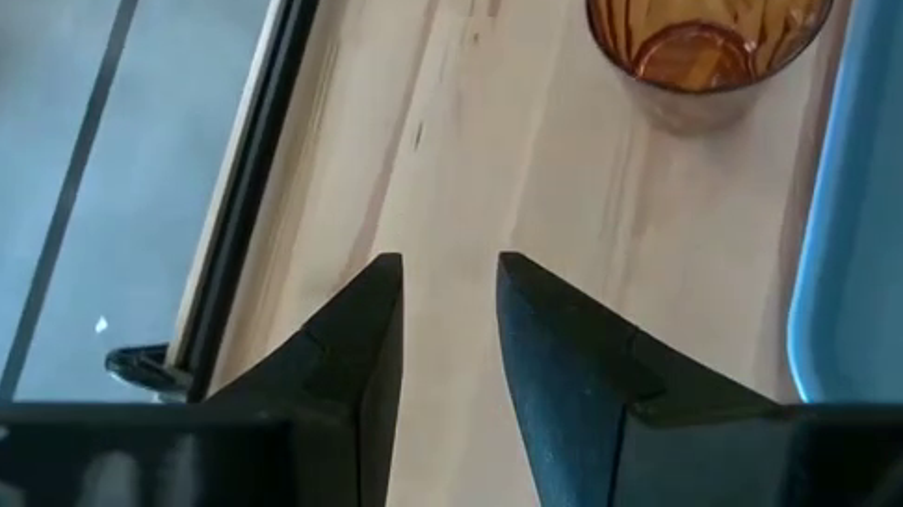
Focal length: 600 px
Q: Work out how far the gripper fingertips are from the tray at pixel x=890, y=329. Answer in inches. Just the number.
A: 11.2
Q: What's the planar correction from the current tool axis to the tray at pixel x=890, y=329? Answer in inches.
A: right by 8.6 / down by 4.2
